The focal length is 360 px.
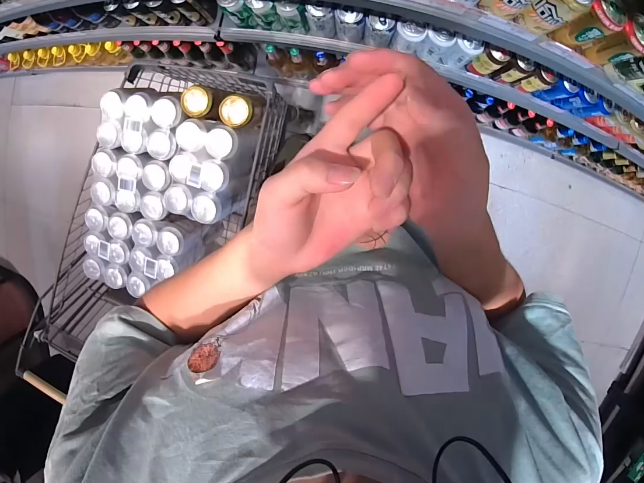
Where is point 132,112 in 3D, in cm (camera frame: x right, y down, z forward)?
(-37.2, -26.2, 60.8)

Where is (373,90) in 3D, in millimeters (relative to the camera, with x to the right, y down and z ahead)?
(30, -83, 185)

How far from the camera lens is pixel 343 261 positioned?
35.7 centimetres

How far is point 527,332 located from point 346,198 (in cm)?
23.5

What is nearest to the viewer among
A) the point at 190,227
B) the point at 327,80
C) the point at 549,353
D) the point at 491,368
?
the point at 327,80

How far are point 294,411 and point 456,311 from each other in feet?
0.508

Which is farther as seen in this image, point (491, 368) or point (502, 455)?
point (491, 368)

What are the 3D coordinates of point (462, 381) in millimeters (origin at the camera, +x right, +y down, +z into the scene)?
(101, 97, 224)

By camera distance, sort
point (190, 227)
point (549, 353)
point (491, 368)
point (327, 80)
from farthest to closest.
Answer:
point (190, 227), point (549, 353), point (491, 368), point (327, 80)

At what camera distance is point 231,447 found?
0.180 meters

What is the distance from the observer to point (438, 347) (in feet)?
0.808

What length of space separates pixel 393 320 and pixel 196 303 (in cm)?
17.7

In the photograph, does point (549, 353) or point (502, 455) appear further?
point (549, 353)

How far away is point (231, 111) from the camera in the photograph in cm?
63.1

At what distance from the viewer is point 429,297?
29.3cm

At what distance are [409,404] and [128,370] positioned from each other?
0.739 ft

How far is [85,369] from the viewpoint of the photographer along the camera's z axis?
26.5cm

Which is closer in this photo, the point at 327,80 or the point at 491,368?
the point at 327,80

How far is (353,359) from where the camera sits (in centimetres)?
23.6

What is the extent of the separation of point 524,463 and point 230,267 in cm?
27.1

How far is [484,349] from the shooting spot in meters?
0.249

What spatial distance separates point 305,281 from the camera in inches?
13.21

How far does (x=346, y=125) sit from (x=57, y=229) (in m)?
2.095
